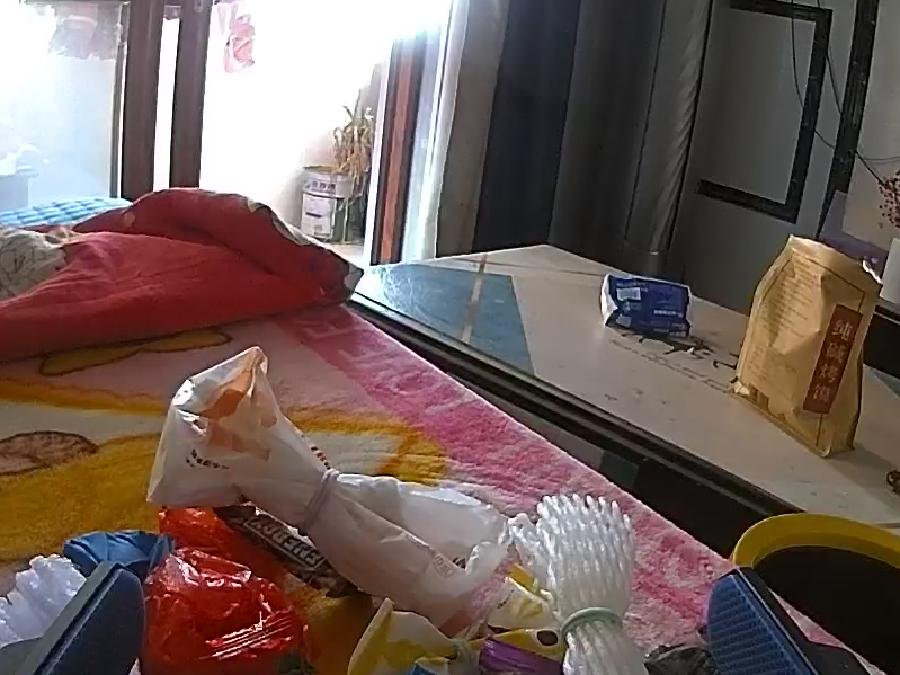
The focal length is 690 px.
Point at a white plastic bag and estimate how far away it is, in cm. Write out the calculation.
Location: (418, 545)
Opposite edges: (168, 409), (507, 553)
Span in the image = √((507 − 168)² + (553 − 409)²) = 368 px
Real span ≈ 15.4 cm
Distance from the camera = focal length × real span / span in the image = 690 × 15.4 / 368 = 28.9 cm
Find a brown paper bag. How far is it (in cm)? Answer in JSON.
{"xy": [812, 301], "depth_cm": 78.4}
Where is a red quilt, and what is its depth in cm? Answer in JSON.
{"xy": [180, 260], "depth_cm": 58.2}
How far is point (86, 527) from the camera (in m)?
0.319
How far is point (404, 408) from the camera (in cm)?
48.6
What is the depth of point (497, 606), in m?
0.268
